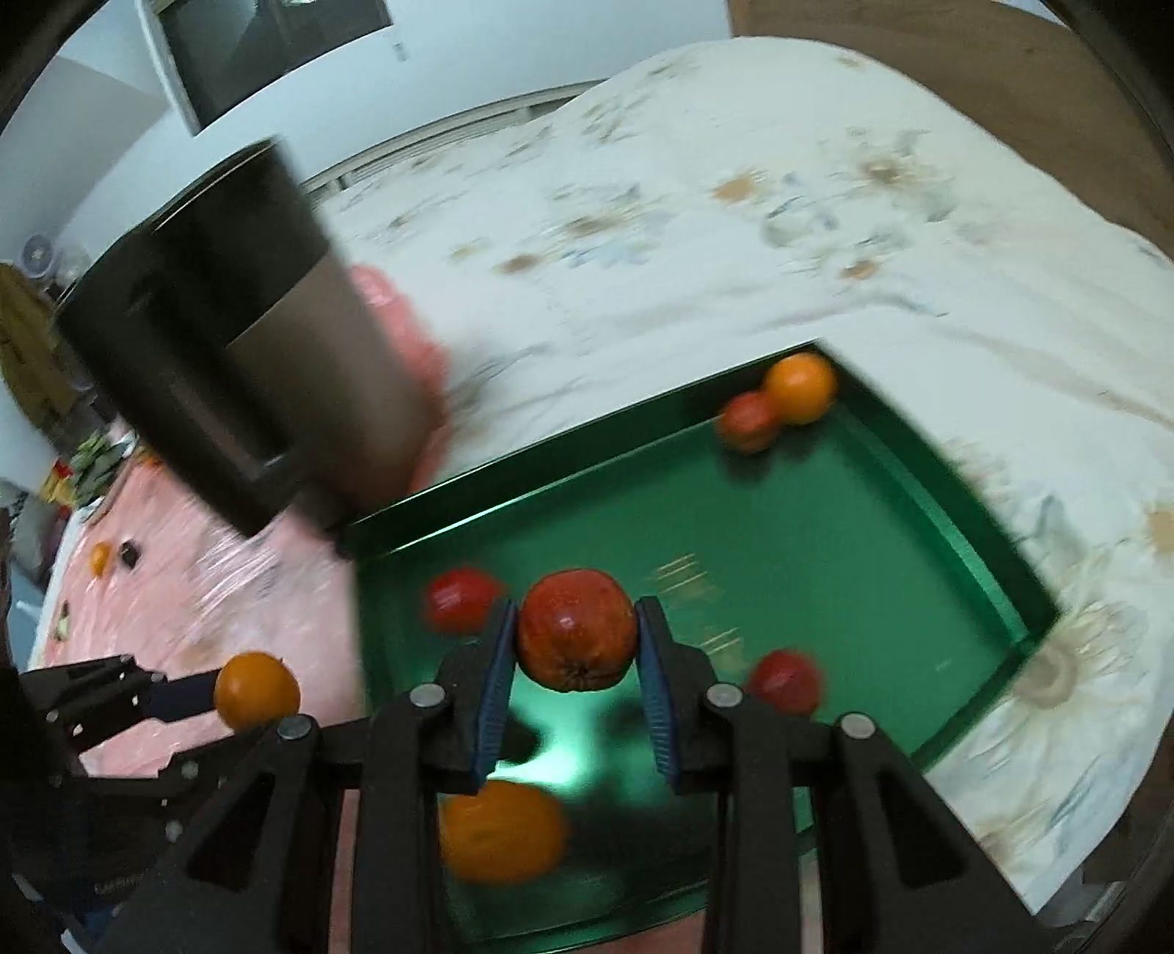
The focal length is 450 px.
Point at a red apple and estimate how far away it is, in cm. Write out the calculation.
Position in the image: (576, 630)
Edges: (516, 631), (636, 631)
Apparent size = 636 - 516 = 120 px
True size ≈ 2.9 cm
Depth = focal length · true size / apparent size = 450 · 2.9 / 120 = 10.9 cm
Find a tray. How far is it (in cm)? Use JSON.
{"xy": [844, 506], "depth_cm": 20.3}
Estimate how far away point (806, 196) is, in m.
0.370
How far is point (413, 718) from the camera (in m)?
0.070
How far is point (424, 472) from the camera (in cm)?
27.6
